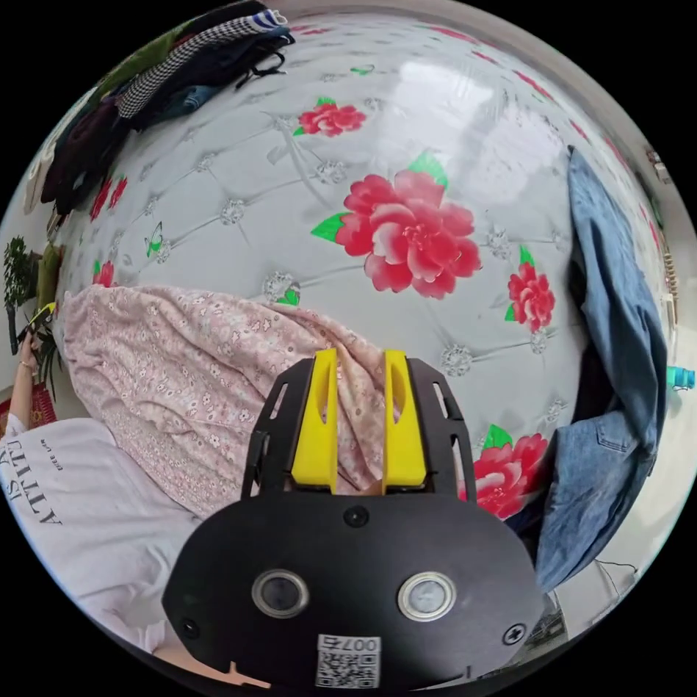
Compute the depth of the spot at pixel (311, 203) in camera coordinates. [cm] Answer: 20.7 centimeters
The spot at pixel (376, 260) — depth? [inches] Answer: 8.4 inches
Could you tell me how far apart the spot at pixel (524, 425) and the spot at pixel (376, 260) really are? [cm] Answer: 31.8 centimeters
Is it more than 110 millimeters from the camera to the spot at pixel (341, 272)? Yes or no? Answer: yes
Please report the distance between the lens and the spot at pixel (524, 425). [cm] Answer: 23.1 centimeters
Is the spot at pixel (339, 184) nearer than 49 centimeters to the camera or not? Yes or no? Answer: yes
